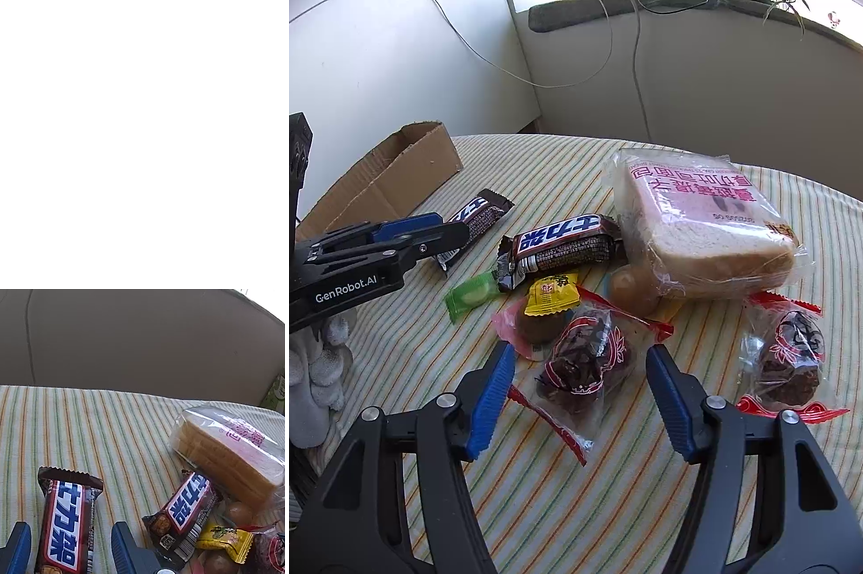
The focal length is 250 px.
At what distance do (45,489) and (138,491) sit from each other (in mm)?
68

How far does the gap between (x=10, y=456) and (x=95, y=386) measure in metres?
0.505

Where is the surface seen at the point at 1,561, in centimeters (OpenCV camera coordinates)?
(-4.9, 4.7, 6.9)

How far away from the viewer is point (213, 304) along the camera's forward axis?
0.612m

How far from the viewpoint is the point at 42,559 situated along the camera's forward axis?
0.320ft

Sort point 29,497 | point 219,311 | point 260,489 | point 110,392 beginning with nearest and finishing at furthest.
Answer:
point 29,497, point 260,489, point 110,392, point 219,311

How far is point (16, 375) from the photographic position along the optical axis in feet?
1.765

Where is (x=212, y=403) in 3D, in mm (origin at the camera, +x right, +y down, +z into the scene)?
(99, -40, 336)

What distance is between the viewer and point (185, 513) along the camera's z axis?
15.4 cm

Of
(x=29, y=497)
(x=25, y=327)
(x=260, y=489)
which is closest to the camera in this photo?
(x=29, y=497)

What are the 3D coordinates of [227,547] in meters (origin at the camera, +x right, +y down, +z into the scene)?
(0.059, 0.070, 0.140)

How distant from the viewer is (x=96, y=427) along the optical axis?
214 millimetres

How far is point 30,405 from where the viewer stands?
0.674 ft

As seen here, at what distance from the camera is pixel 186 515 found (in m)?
0.153

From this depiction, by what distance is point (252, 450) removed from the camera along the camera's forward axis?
193mm

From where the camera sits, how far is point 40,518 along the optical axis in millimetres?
131

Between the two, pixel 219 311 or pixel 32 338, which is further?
pixel 219 311

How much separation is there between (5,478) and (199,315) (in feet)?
2.108

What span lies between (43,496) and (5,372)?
495mm

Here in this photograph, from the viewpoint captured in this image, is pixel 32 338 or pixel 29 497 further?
pixel 32 338

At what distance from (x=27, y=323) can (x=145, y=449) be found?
1.447 ft

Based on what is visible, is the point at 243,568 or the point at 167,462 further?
the point at 167,462

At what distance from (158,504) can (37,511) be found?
85 millimetres
